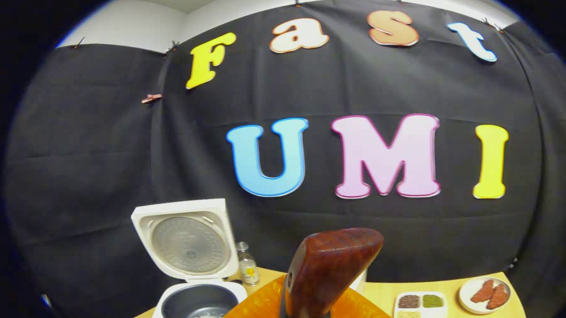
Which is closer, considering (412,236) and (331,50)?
(412,236)

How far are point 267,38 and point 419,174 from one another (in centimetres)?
84.0

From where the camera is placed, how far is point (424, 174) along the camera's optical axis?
52.8 centimetres

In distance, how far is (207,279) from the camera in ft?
1.342

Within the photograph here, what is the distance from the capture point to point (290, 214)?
70.0 cm

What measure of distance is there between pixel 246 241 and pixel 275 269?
0.179 m

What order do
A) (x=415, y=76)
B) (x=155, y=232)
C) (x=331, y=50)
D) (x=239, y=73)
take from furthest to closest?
(x=239, y=73) > (x=331, y=50) > (x=415, y=76) > (x=155, y=232)

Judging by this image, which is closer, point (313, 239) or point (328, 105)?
point (313, 239)

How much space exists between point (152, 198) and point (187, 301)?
2.153ft

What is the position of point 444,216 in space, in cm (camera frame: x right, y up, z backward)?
(53.7, -19.8, -48.9)

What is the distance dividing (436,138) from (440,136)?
0.019 m

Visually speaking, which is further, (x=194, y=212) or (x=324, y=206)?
(x=324, y=206)

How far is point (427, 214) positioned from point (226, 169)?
769 mm

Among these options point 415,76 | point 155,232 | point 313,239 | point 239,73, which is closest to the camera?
point 313,239

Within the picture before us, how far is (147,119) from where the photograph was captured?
86.3 cm

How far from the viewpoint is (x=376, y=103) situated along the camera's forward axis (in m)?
0.589

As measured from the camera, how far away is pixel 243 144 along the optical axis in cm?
76.1

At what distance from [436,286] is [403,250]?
20.0 centimetres

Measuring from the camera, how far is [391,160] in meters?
0.573

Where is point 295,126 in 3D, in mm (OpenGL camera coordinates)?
(42, 127, -694)

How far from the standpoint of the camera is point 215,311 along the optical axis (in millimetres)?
379

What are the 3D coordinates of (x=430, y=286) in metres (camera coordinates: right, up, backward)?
(0.465, -0.445, -0.387)

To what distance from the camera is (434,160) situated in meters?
0.514
